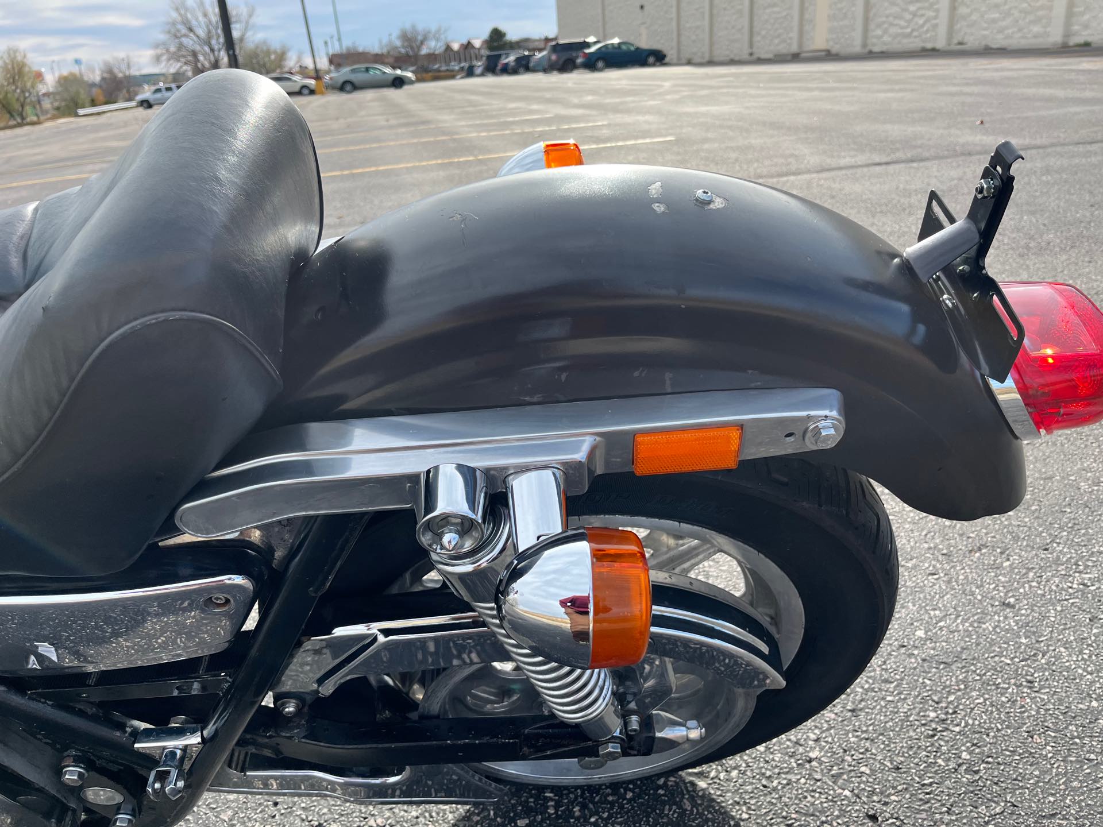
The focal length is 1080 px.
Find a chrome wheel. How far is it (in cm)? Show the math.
Position in the image: (654, 674)
Opposite edges: (426, 714), (797, 591)
Apparent span = sqrt((797 - 426)^2 + (714 - 591)^2) = 391 px
Real span ≈ 41.1 cm
Depth = focal length * real span / apparent span = 1080 * 41.1 / 391 = 113.5 cm
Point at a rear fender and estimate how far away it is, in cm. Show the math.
Position in the image: (648, 320)
Opposite edges: (301, 275), (985, 381)
Apparent span = sqrt((985 - 301)^2 + (381 - 275)^2) = 692 px
Real span ≈ 56.7 cm
Depth = focal length * real span / apparent span = 1080 * 56.7 / 692 = 88.5 cm
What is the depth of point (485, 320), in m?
0.863
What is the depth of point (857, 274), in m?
0.917
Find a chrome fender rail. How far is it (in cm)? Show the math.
Position in the image: (484, 443)
Opposite edges: (181, 504), (837, 405)
Apparent span = sqrt((837 - 181)^2 + (504 - 405)^2) = 663 px
Real span ≈ 51.2 cm
Depth = focal length * real span / apparent span = 1080 * 51.2 / 663 = 83.4 cm
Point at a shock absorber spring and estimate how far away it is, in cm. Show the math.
Position in the image: (484, 565)
Opposite edges: (451, 466), (597, 739)
Apparent span = sqrt((597 - 451)^2 + (739 - 466)^2) = 310 px
Real span ≈ 23.1 cm
Depth = focal length * real span / apparent span = 1080 * 23.1 / 310 = 80.5 cm
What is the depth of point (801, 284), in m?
0.885
